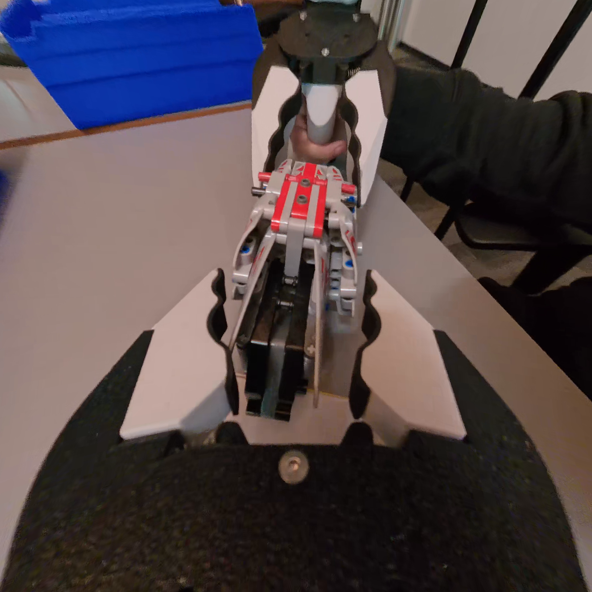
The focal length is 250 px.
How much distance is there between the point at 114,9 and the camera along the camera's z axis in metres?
0.399

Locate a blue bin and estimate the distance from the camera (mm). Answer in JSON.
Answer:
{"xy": [144, 64], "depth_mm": 321}

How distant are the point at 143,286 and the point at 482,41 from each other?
3253mm

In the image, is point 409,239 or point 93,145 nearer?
point 409,239

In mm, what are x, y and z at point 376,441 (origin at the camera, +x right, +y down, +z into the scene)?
(23, 42, 72)

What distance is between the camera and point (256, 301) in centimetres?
12.2

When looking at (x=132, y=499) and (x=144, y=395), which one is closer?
(x=132, y=499)

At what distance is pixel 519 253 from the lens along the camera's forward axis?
48.82 inches

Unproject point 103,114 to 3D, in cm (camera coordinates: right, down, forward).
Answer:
(-26.9, -25.4, 34.7)

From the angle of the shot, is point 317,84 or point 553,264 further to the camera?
point 553,264

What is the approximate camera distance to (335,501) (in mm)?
45

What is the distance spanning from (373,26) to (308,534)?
286 millimetres

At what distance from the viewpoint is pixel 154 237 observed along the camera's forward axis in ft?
0.791

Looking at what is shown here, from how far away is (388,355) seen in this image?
0.080m

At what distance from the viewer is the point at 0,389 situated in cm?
16.6

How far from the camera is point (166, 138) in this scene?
34.1 cm

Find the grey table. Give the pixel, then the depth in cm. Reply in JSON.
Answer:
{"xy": [128, 240], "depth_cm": 24.0}

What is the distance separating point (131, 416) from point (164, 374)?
13 mm

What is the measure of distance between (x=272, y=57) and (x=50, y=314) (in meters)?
0.262
